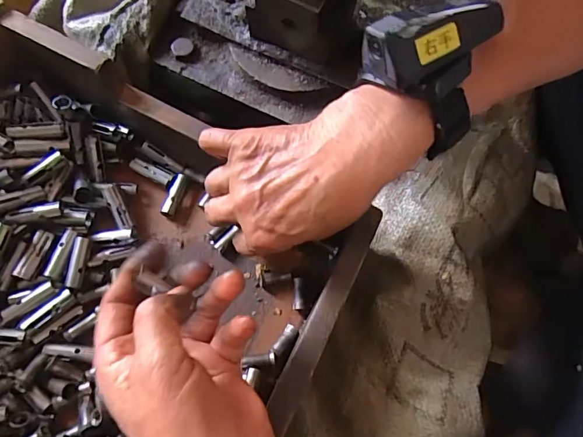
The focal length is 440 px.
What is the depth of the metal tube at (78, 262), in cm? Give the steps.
Opposite edges: (84, 237), (71, 289)
True size ≈ 3.9 cm
Apparent size = √((84 - 71)² + (289 - 237)²) = 54 px
Distance from the camera = focal length × true size / apparent size = 440 × 3.9 / 54 = 31.8 cm
